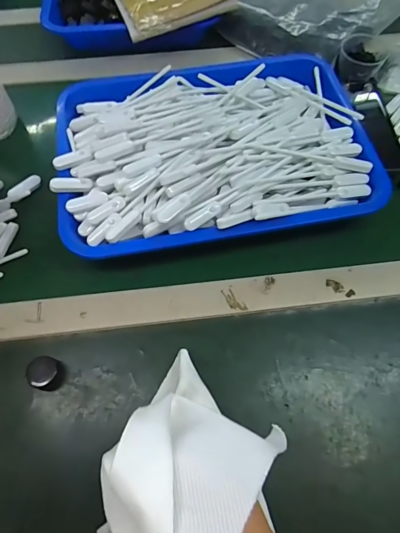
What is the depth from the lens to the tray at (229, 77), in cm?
44.7
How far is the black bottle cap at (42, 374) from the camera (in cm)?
35.4
